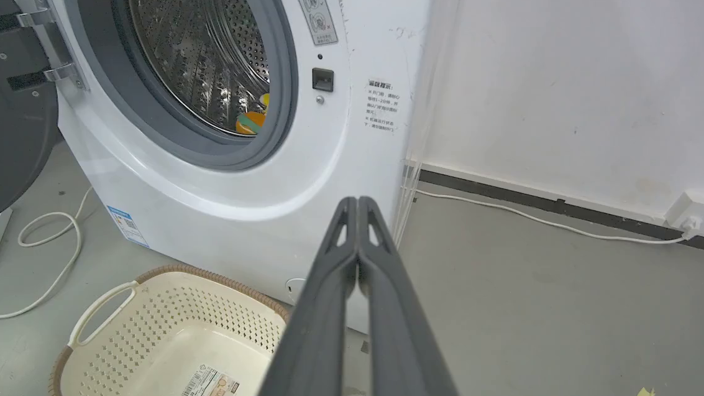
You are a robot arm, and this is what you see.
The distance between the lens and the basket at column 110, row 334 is 464 millimetres.
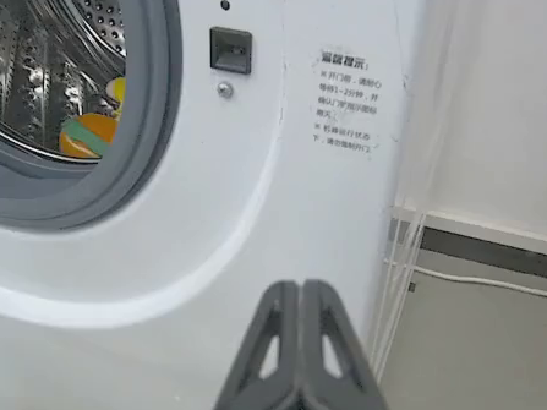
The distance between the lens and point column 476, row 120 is 820 millimetres.
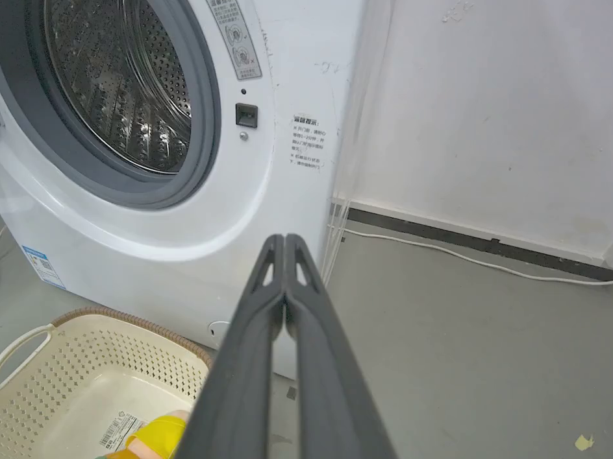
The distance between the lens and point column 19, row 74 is 381 millimetres.
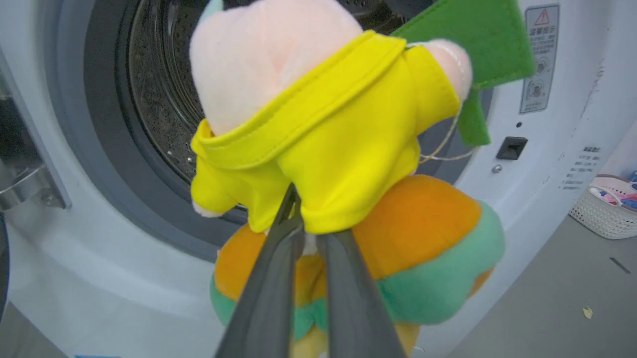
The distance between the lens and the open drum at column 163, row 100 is 272 millimetres.
